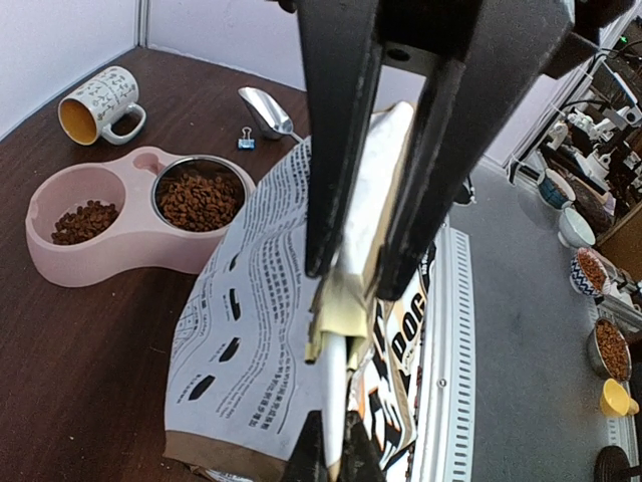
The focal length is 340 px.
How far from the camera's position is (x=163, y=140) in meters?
0.476

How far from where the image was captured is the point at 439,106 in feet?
0.200

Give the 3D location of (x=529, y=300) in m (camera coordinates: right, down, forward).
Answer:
(0.344, 0.085, 0.513)

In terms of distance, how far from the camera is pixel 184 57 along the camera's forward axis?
0.657 meters

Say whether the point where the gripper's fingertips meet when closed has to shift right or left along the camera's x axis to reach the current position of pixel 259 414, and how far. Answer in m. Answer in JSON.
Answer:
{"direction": "left", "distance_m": 0.029}

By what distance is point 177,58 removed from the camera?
0.648 metres

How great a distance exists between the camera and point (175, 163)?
0.386 meters

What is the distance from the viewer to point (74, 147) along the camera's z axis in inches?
16.26

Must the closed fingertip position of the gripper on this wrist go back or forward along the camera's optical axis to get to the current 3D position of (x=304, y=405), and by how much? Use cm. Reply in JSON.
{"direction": "forward", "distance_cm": 2.5}

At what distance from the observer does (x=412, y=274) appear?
75mm

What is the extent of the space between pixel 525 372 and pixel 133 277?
536mm

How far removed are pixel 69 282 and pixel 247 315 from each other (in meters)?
0.275

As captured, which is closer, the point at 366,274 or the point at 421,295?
the point at 366,274

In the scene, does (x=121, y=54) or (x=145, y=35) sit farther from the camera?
(x=145, y=35)

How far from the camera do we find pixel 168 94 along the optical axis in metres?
0.553

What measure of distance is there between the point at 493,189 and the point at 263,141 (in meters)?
0.504

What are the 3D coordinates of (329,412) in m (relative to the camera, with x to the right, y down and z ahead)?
(0.000, 0.039, 0.075)

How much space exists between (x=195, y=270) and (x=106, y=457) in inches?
8.79

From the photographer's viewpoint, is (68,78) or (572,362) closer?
(572,362)

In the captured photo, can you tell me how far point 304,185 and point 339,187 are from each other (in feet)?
0.437

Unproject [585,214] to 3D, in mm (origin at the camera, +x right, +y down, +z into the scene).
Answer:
(1114, -162, 1183)

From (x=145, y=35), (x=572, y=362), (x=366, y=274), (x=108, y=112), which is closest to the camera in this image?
(x=366, y=274)

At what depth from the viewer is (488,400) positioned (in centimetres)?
37.7

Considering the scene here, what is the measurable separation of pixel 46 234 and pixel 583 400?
0.816m

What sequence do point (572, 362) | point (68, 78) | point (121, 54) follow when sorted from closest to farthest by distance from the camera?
1. point (572, 362)
2. point (68, 78)
3. point (121, 54)

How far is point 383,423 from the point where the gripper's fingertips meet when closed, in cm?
5.1

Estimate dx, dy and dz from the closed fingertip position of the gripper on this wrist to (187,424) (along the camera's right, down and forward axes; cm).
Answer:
(-6.1, 2.0, 2.8)
